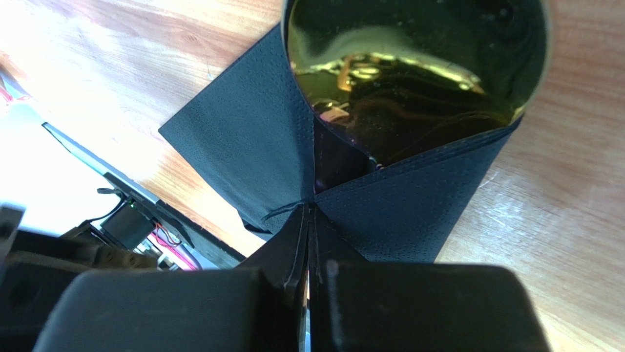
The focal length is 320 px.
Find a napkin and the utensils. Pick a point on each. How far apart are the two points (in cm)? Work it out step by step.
Napkin: pixel (242, 140), depth ≈ 14.5 cm
Utensils: pixel (411, 74), depth ≈ 6.9 cm
Gap in the image plane ≈ 5.4 cm
Depth gap = 14.5 − 6.9 = 7.6 cm
Distance = √(gap in the image plane² + depth gap²) = √(5.4² + 7.6²) = 9.3 cm
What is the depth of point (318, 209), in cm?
13.7
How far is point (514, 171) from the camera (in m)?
0.074
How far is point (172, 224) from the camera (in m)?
0.447
